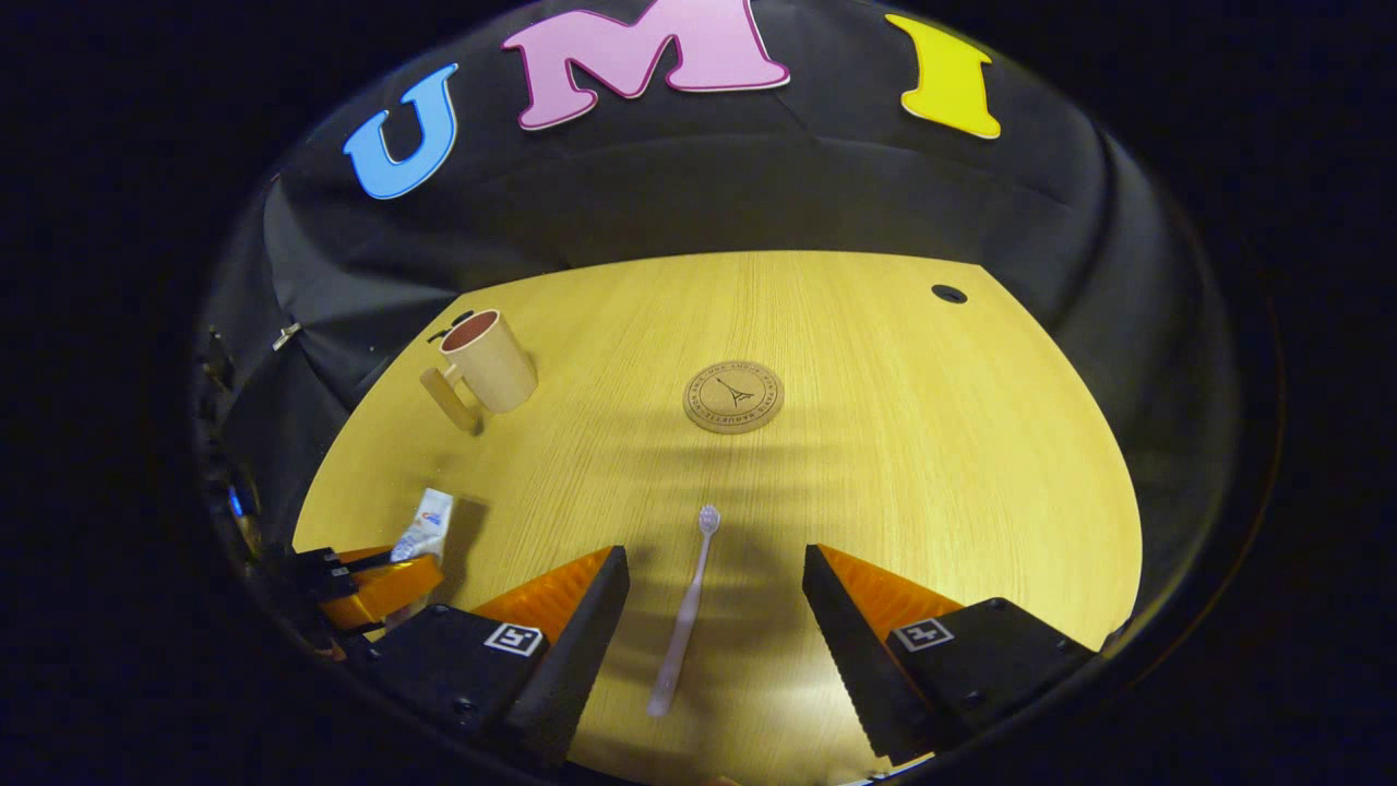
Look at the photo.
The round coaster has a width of 9.2 centimeters.
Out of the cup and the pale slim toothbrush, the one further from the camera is the cup.
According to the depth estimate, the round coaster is 32.4 centimeters from the camera.
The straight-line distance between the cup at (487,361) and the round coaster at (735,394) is 25.1 centimeters.
